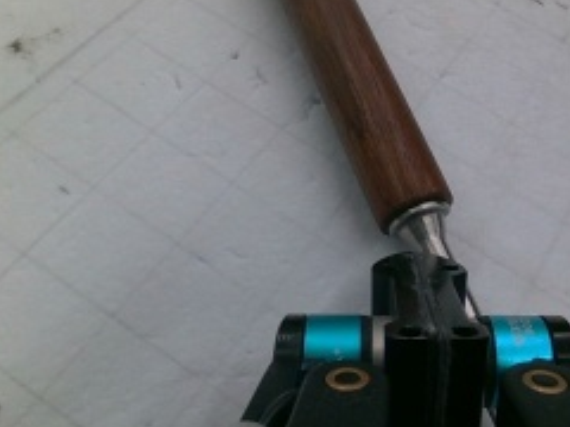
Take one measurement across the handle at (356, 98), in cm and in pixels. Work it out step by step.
Real span ≈ 1.4 cm
Edges: (330, 111), (395, 81)
Apparent span = √((395 - 330)² + (111 - 81)²) = 72 px
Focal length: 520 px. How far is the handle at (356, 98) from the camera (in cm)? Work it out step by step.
Distance from the camera = focal length · real span / apparent span = 520 · 1.4 / 72 = 10.1 cm
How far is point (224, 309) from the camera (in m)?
0.108
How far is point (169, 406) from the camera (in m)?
0.099
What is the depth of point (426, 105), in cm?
13.7
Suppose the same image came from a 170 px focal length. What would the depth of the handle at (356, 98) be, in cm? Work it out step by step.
Distance from the camera = focal length · real span / apparent span = 170 · 1.4 / 72 = 3.3 cm
